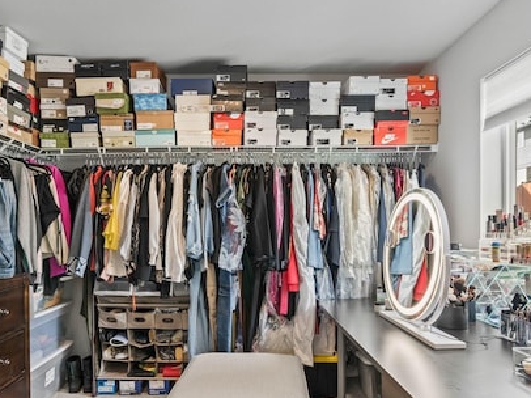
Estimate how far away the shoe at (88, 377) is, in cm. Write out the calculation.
Opposite edges: (87, 355), (87, 393)
Real size across the line of sight ≈ 28.3 cm
Size in the image = 393 - 355 = 38 px
Focal length ≈ 390 px
Distance from the camera = focal length · real size / size in the image = 390 · 28.3 / 38 = 290.4 cm
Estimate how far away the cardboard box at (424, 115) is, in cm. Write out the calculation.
Opposite edges: (409, 117), (440, 115)
Real size across the line of sight ≈ 23.1 cm
Size in the image = √((440 - 409)² + (117 - 115)²) = 31 px
Distance from the camera = focal length · real size / size in the image = 390 · 23.1 / 31 = 290.6 cm
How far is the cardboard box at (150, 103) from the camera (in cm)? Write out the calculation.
Opposite edges: (132, 102), (168, 102)
Real size across the line of sight ≈ 25.8 cm
Size in the image = 168 - 132 = 36 px
Distance from the camera = focal length · real size / size in the image = 390 · 25.8 / 36 = 279.5 cm
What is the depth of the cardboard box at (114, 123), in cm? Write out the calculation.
Opposite edges: (99, 123), (134, 121)
Real size across the line of sight ≈ 25.5 cm
Size in the image = √((134 - 99)² + (123 - 121)²) = 35 px
Distance from the camera = focal length · real size / size in the image = 390 · 25.5 / 35 = 284.1 cm
